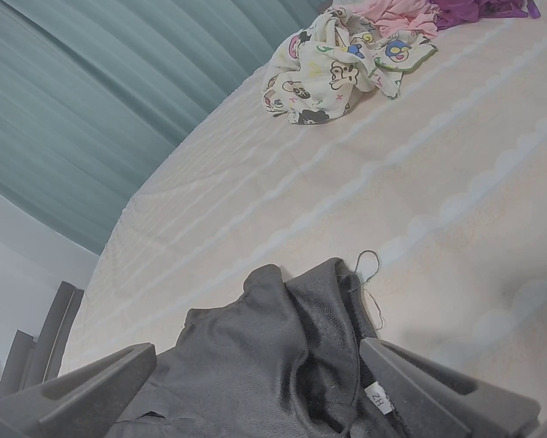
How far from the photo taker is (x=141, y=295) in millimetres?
372

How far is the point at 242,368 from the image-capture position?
0.145m

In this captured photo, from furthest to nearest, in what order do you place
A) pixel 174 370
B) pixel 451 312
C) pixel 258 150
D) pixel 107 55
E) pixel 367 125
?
pixel 107 55
pixel 258 150
pixel 367 125
pixel 174 370
pixel 451 312

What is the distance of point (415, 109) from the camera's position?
0.206m

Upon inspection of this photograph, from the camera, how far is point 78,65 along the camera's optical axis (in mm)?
970

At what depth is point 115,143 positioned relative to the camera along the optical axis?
1398 millimetres

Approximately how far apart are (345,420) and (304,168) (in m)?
0.244

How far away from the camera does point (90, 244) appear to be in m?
1.976

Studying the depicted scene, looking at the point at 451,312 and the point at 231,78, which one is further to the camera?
the point at 231,78

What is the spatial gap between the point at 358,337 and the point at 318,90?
11.22 inches

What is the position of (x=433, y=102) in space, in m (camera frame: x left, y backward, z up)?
(-0.166, -0.194, 0.120)

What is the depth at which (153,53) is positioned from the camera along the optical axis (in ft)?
3.560

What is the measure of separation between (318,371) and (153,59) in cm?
164.7

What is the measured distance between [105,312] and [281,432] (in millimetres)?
605

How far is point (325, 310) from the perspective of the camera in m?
0.146

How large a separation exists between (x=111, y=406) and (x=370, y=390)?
0.129 m

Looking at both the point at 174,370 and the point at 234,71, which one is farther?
the point at 234,71

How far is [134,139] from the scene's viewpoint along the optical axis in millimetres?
1413

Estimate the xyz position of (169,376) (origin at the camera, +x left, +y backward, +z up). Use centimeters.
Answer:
(10.4, -18.3, -16.1)

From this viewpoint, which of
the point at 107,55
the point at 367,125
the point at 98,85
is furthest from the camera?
the point at 98,85

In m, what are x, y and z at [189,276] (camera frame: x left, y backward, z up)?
(0.118, -0.298, -0.080)

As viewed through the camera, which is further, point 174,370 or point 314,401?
point 174,370

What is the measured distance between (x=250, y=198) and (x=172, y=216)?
277 millimetres
